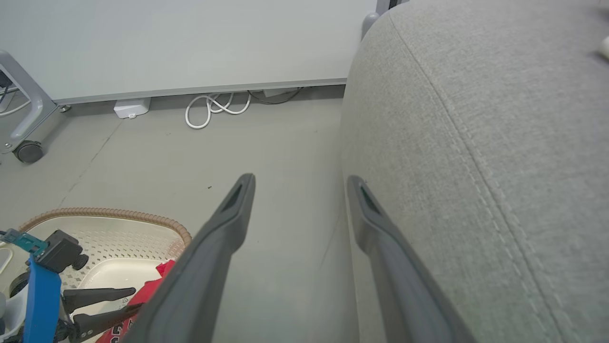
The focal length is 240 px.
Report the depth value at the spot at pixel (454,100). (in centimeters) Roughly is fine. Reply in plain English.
The spot at pixel (454,100) has a depth from the camera of 15 cm.
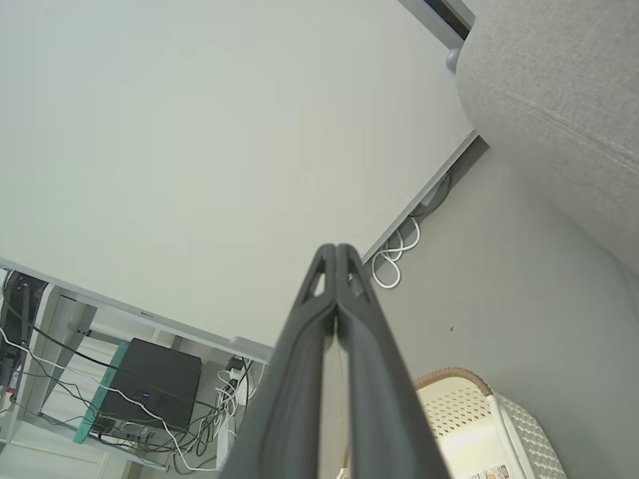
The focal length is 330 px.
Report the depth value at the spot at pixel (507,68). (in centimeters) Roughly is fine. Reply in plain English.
The spot at pixel (507,68) has a depth from the camera of 28 cm.
